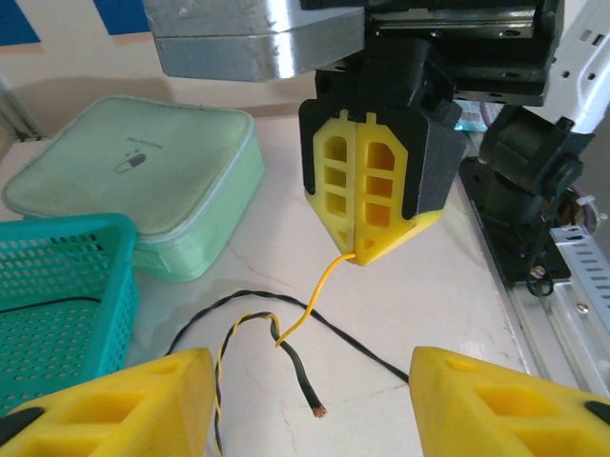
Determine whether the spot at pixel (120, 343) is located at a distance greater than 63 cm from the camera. Nope
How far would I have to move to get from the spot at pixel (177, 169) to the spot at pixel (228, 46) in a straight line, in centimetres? 37.9 cm
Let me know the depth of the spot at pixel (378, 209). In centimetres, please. 14.7 cm
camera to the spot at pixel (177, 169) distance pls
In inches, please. 17.0 in
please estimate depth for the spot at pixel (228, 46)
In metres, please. 0.078 m
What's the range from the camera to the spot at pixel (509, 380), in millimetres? 73 mm
